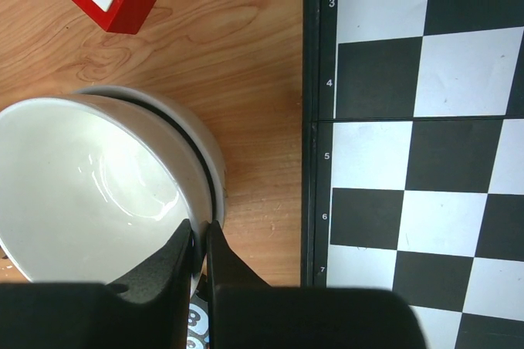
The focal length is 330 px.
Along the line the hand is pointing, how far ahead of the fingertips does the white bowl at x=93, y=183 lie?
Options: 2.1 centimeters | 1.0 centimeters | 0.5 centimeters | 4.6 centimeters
4.6 centimeters
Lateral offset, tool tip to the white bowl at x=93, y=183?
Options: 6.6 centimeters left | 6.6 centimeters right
6.6 centimeters left
